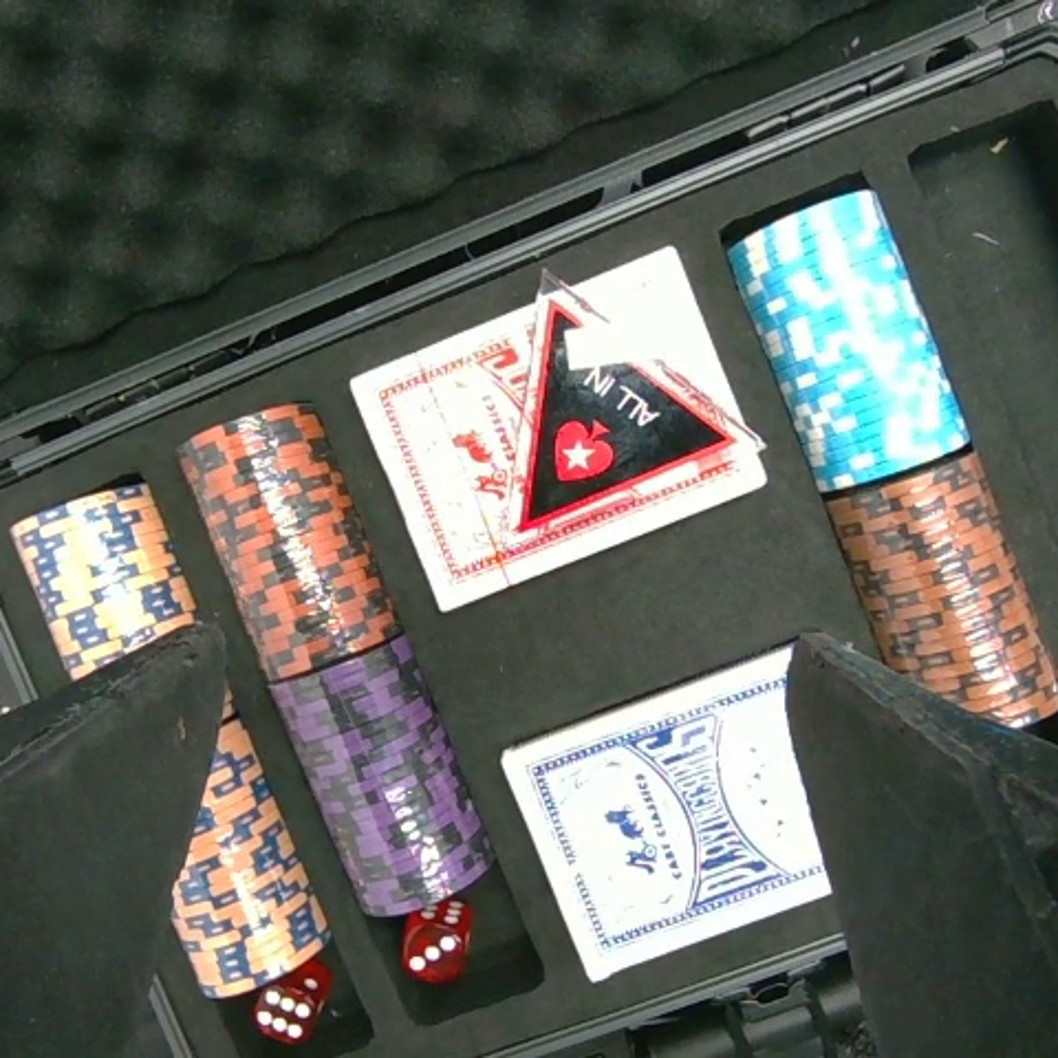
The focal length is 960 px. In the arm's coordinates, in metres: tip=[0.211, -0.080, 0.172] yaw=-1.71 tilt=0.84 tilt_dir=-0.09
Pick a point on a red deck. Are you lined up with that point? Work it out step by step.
Red deck: at (450, 452)
Spot straight below the gripper: (524, 589)
Offset right in the image ≈ -0.019 m
Offset up in the image ≈ 0.036 m
Image right, in the arm's axes = (cos(yaw), sin(yaw)) = (cos(-1.71), sin(-1.71)) = (-0.139, -0.990)
Image up, in the arm's axes = (-sin(yaw), cos(yaw)) = (0.990, -0.139)
Move = offset right * image right + offset up * image up = -0.019 * (-0.139, -0.990) + 0.036 * (0.990, -0.139) = (0.038, 0.014) m
Target = tip + move = (0.211, -0.080) + (0.038, 0.014) = (0.249, -0.066) m
Distance to move = sqrt(0.038^2 + 0.014^2) = 0.040 m
Lined up (within 0.02 m)? 0.040 >= 0.02, so no
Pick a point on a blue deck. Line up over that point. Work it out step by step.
Blue deck: at (682, 803)
Spot straight below the gripper: (524, 589)
Offset right in the image ≈ 0.041 m
Offset up in the image ≈ -0.055 m
Image right, in the arm's axes = (cos(yaw), sin(yaw)) = (cos(-1.71), sin(-1.71)) = (-0.139, -0.990)
Image up, in the arm's axes = (-sin(yaw), cos(yaw)) = (0.990, -0.139)
Move = offset right * image right + offset up * image up = 0.041 * (-0.139, -0.990) + (-0.055) * (0.990, -0.139) = (-0.060, -0.033) m
Target = tip + move = (0.211, -0.080) + (-0.060, -0.033) = (0.151, -0.113) m
Distance to move = sqrt((-0.060)^2 + (-0.033)^2) = 0.068 m
Lined up to begin with (within 0.02 m)? 0.068 >= 0.02, so no
